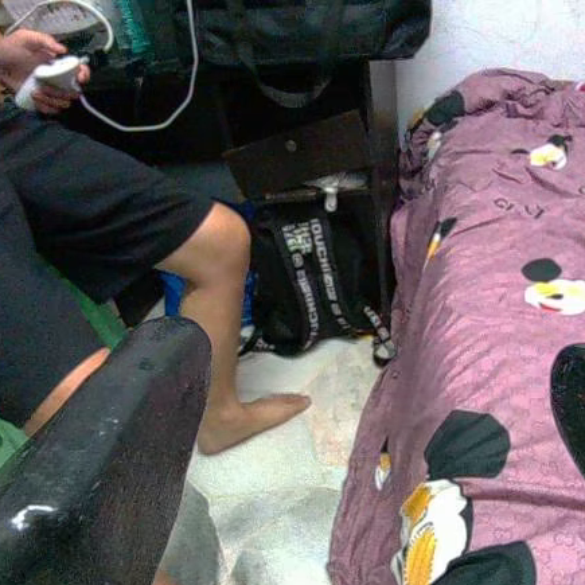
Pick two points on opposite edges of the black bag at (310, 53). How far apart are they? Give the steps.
Real size: about 37.3 cm
Endpoints: (201, 53), (412, 53)
Size in the image = 412 - 201 = 211 px
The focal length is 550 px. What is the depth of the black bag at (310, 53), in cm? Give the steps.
Distance from the camera = focal length * real size / size in the image = 550 * 37.3 / 211 = 97.2 cm
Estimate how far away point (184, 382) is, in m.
0.087
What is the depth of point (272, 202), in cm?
116.7
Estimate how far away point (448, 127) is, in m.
1.249
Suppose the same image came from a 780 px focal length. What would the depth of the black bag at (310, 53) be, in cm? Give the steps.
Distance from the camera = focal length * real size / size in the image = 780 * 37.3 / 211 = 137.9 cm
